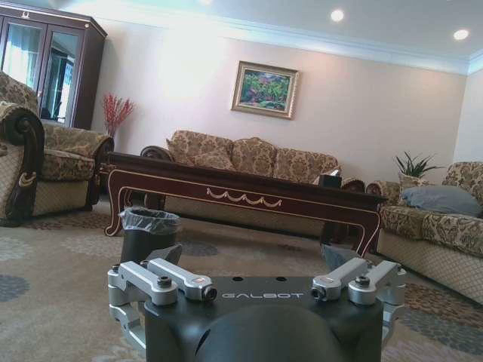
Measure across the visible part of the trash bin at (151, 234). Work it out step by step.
Physical span ≈ 20.0 cm
Edges: (125, 235), (175, 234)
Span in pixels = √((175 − 125)² + (235 − 234)²) = 50 px
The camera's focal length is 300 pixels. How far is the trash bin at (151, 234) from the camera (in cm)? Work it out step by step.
Distance from the camera = focal length × physical span / span in pixels = 300 × 20.0 / 50 = 120.0 cm
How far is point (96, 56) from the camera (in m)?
3.692
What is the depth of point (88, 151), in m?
2.322
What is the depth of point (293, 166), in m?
3.512
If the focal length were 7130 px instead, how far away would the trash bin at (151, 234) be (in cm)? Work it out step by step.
Distance from the camera = focal length × physical span / span in pixels = 7130 × 20.0 / 50 = 2852.0 cm
